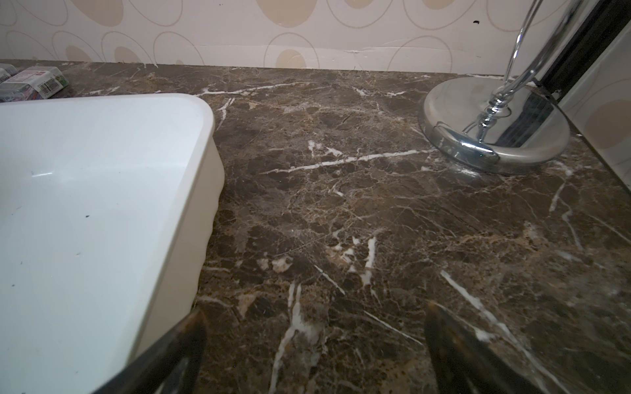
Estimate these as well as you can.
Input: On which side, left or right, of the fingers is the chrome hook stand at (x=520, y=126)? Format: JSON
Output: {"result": "right"}
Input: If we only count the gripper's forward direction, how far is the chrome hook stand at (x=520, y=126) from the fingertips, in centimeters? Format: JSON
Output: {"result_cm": 17.2}
